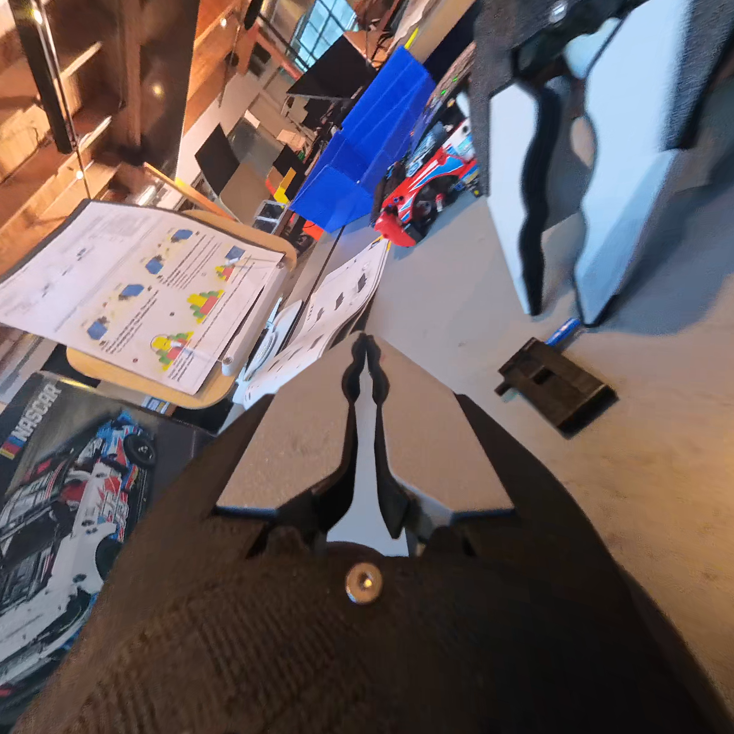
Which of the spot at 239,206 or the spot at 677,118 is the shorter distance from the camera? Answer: the spot at 677,118
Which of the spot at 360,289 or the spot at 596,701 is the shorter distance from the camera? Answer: the spot at 596,701
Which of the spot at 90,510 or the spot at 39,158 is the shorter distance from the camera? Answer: the spot at 90,510
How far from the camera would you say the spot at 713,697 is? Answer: 0.075 m
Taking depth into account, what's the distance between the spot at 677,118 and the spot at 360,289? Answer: 0.316 m
